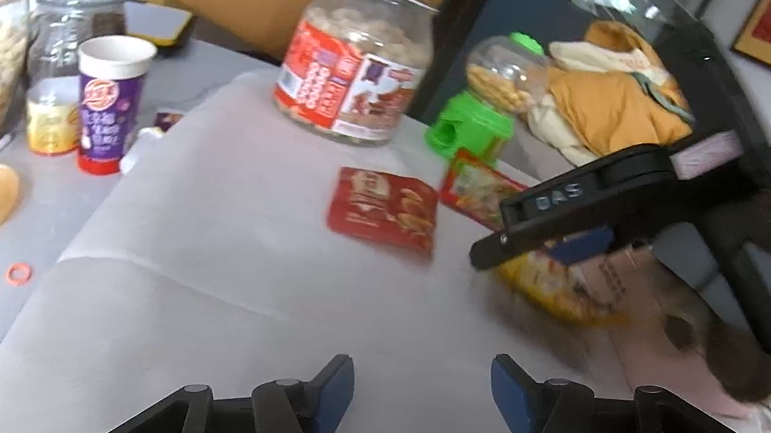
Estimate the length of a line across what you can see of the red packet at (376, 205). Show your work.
Physical size ≈ 6.9 cm
Endpoints: (333, 192), (436, 223)
Size in pixels = √((436 - 333)² + (223 - 192)²) = 108 px
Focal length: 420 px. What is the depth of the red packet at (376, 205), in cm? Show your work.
Distance = focal length × physical size / size in pixels = 420 × 6.9 / 108 = 26.8 cm
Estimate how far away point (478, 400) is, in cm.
19.4
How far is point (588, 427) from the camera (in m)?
0.075
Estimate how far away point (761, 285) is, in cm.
14.0
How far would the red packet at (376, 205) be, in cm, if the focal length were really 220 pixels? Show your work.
Distance = focal length × physical size / size in pixels = 220 × 6.9 / 108 = 14.1 cm
